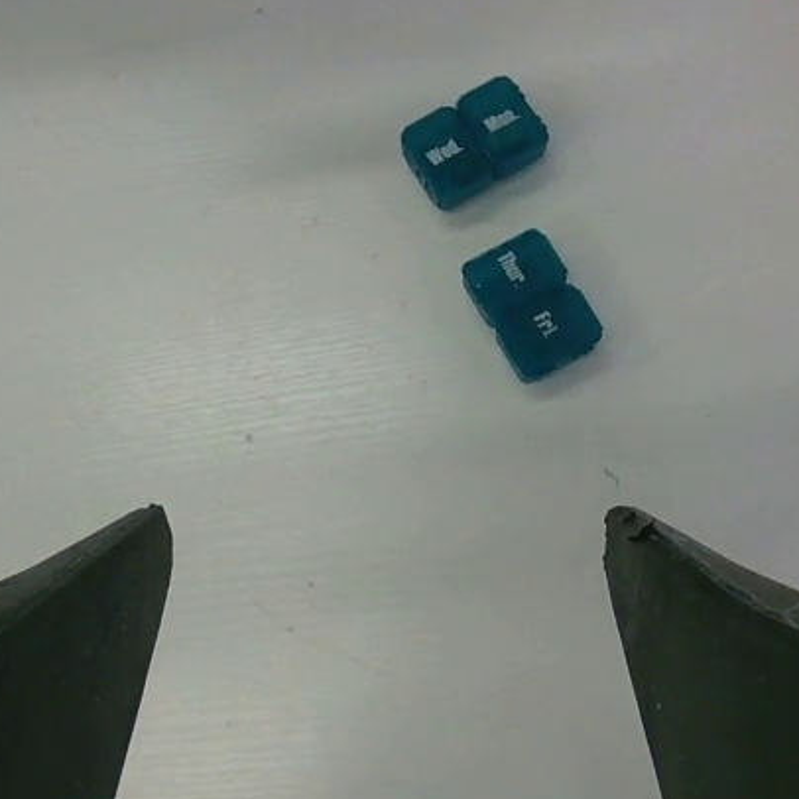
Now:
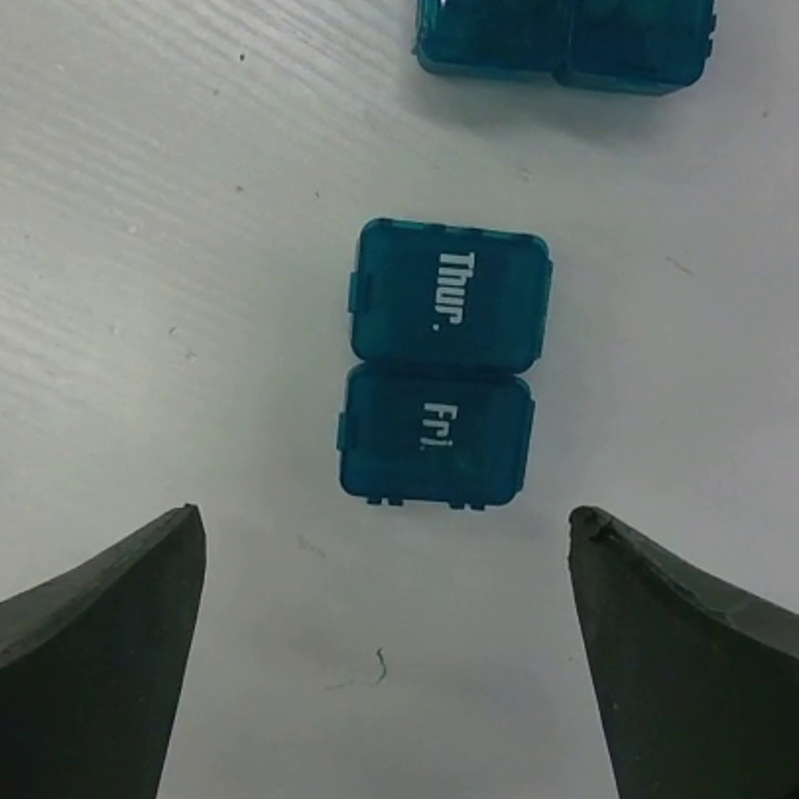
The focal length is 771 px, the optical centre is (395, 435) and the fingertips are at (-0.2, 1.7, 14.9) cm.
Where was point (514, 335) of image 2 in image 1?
[551, 269]
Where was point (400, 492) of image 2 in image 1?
[550, 361]
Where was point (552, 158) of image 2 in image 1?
[520, 209]
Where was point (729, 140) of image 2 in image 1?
[589, 152]
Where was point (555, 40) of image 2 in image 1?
[486, 164]
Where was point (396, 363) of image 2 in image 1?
[510, 308]
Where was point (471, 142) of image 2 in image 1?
[485, 226]
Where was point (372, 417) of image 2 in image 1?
[516, 337]
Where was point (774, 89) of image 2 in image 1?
[592, 123]
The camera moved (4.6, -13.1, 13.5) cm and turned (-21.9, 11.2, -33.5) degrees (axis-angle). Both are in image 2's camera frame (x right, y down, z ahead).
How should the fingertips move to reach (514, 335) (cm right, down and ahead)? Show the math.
Same point in image 1: (551, 269)
Lens distortion: small
With the camera's turn undone = (551, 269) rotated by (21.9, -11.2, 33.5) degrees = (579, 37)
Disparity in y = 37 - 335 = -298 px
Pixels from centre = 37 - 435 = -398 px
Depth = (focal length * move down - pixels from centre * move ahead) / disparity = (771 * (-13.1) - (-398) * 13.5) / (-298) = (-10100.1 - (-5373)) / (-298) = -4727.1 / (-298) = 15.9 cm
Right of the camera = (x - centre x) * depth / focal length = (514 - 395) * 15.9 / 771 = 2.5 cm
Down from the camera = (y - centre y) * depth / focal length = (335 - 435) * 15.9 / 771 = -2.1 cm
Offset = (right, down, depth) - fingertips = (2.5, -2.1, 15.9) - (-0.2, 1.7, 14.9) = (2.7, -3.8, 1.0) cm
Between the fingers? no
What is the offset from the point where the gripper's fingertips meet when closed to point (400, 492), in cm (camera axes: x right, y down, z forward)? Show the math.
Same point in image 1: (550, 361)
Lens distortion: small
With the camera's turn undone = (550, 361) rotated by (21.9, -11.2, 33.5) degrees = (516, 126)
Disparity in y = 126 - 492 = -366 px
Pixels from centre = 126 - 435 = -309 px
Depth = (focal length * move down - pixels from centre * move ahead) / disparity = (771 * (-13.1) - (-309) * 13.5) / (-366) = (-10100.1 - (-4171.5)) / (-366) = -5928.6 / (-366) = 16.2 cm
Right of the camera = (x - centre x) * depth / focal length = (400 - 395) * 16.2 / 771 = 0.1 cm
Down from the camera = (y - centre y) * depth / focal length = (492 - 435) * 16.2 / 771 = 1.2 cm
Offset = (right, down, depth) - fingertips = (0.1, 1.2, 16.2) - (-0.2, 1.7, 14.9) = (0.3, -0.5, 1.3) cm
Between the fingers? maybe
